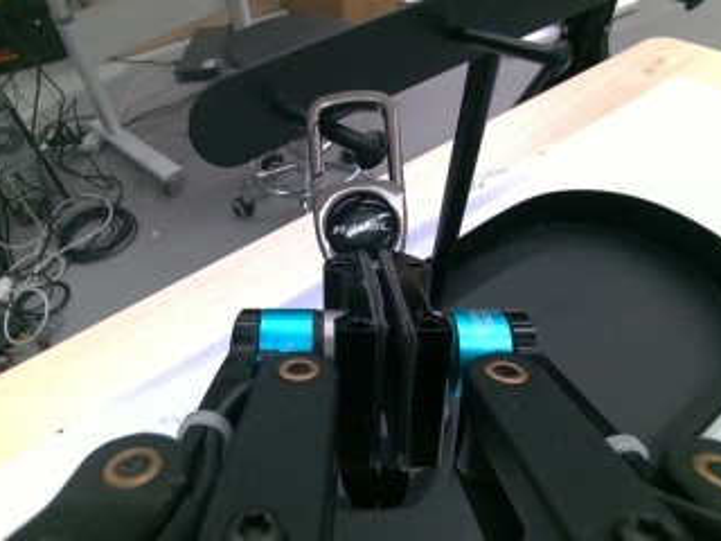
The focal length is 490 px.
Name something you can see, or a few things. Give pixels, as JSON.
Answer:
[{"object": "metal keyring clip", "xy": [359, 179]}]

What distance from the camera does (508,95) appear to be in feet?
5.296

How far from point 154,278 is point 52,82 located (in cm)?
130.7

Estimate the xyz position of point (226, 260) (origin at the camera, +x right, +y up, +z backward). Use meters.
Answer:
(-0.105, 0.008, -0.373)

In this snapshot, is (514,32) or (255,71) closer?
(255,71)

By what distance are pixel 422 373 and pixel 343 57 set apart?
0.312 ft

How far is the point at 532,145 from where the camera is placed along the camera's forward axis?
0.449 m

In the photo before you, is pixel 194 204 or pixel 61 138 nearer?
pixel 194 204

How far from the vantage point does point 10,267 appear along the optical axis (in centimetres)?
125.1

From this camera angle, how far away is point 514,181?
1.296 ft

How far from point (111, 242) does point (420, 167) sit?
1.145m

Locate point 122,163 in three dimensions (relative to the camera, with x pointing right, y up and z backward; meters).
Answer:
(-0.792, 0.357, -1.569)

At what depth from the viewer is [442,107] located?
169.4 centimetres

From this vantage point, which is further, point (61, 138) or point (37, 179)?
point (61, 138)

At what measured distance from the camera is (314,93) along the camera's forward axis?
0.134 m

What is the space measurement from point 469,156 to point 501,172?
20.6 cm

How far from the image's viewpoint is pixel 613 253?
13.15 inches

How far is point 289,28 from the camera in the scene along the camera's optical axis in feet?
3.618
